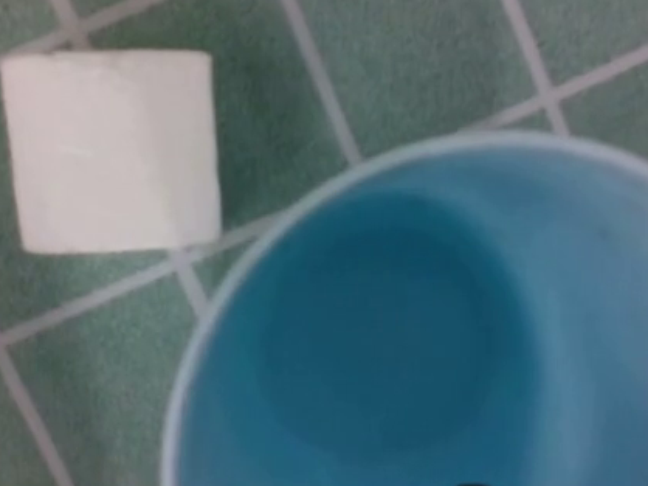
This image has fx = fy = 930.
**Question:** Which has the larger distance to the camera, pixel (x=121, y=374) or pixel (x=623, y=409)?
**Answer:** pixel (x=121, y=374)

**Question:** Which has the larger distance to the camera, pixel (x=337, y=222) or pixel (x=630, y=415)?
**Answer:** pixel (x=337, y=222)

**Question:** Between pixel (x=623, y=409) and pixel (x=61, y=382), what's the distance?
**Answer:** 0.106 m

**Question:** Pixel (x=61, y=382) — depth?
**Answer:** 0.185 m

